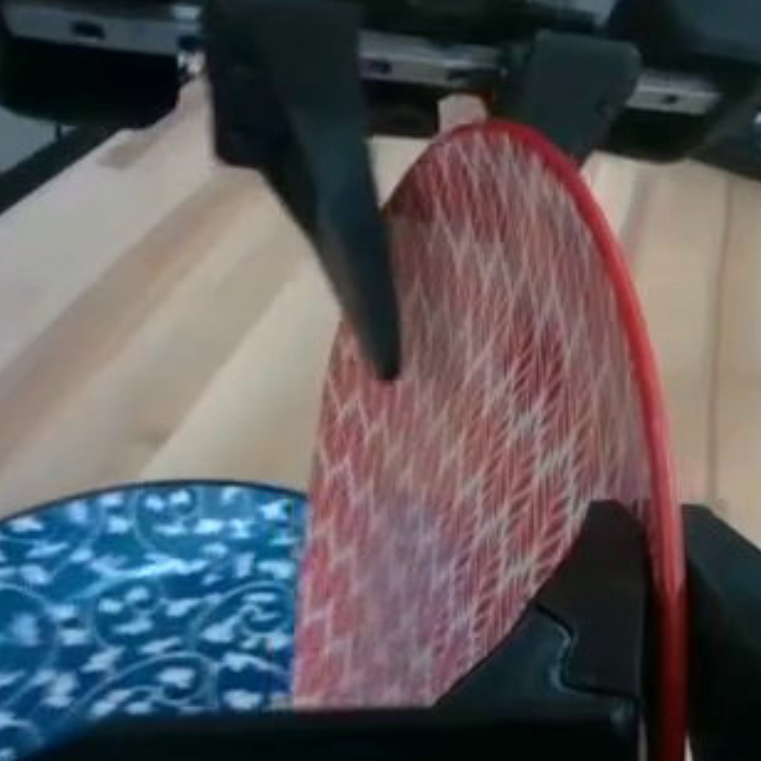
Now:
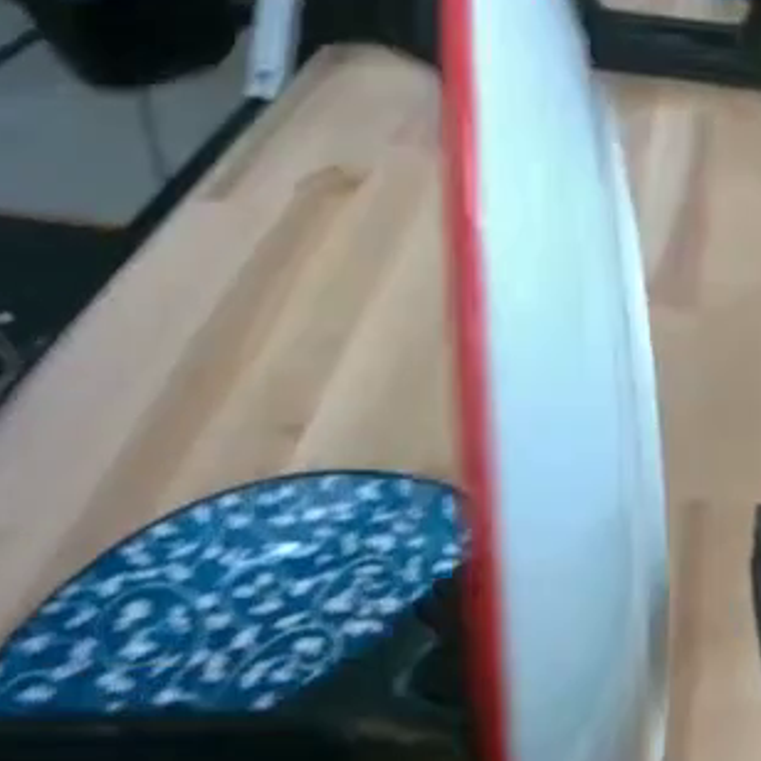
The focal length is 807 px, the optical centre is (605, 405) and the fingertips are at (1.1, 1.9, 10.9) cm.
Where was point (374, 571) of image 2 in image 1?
[265, 600]
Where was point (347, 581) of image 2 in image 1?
[232, 608]
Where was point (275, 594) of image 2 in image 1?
[147, 613]
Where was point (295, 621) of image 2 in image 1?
[165, 647]
